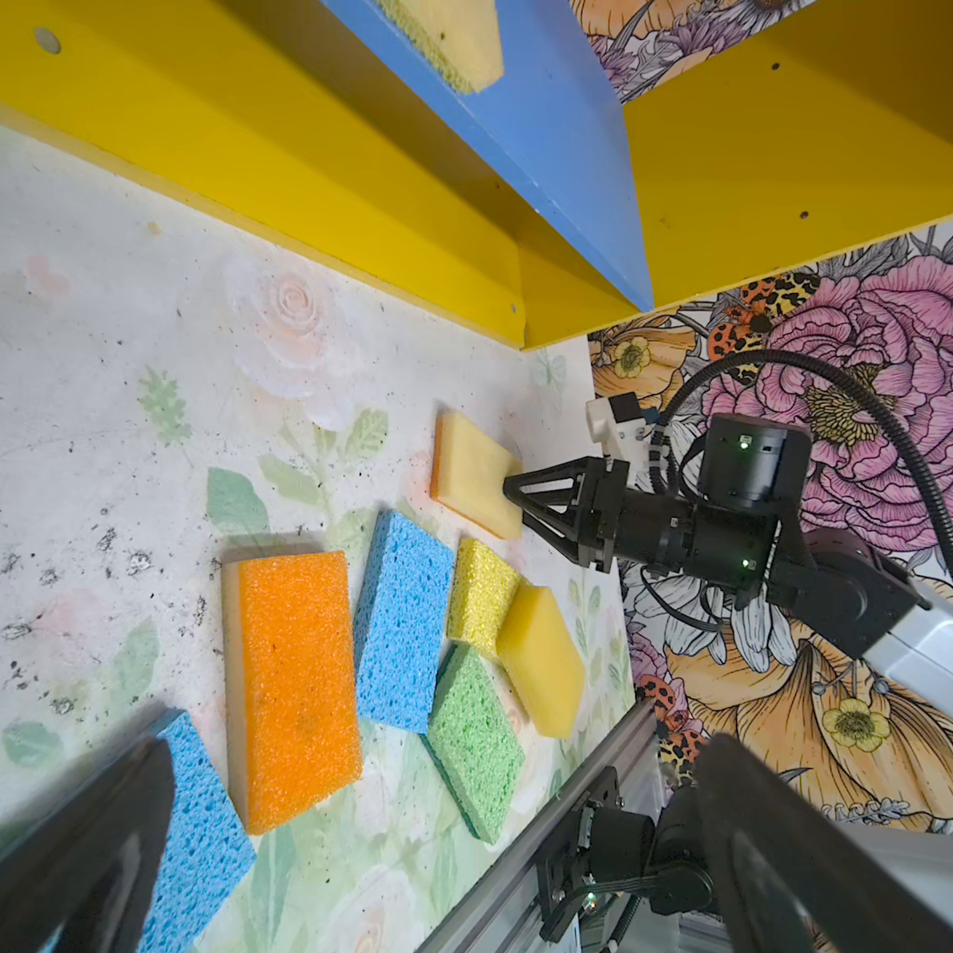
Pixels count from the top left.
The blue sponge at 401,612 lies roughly 26.4cm from the fingertips.
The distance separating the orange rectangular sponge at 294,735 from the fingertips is 20.1cm.
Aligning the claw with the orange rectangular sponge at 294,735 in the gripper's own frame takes 6.9cm to the left and 14.5cm down.
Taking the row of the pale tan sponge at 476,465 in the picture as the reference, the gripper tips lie below it.
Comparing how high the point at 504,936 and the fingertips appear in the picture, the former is lower.
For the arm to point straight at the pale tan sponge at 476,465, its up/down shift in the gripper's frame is 11.5cm down.
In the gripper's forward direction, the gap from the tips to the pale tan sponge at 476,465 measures 33.8cm.
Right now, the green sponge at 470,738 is 32.6cm from the gripper tips.
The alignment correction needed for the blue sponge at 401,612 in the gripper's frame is 2.1cm to the left and 15.3cm down.
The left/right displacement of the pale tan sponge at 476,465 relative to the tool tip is 3.6cm to the right.
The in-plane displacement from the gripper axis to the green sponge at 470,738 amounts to 2.6cm to the right and 25.3cm down.
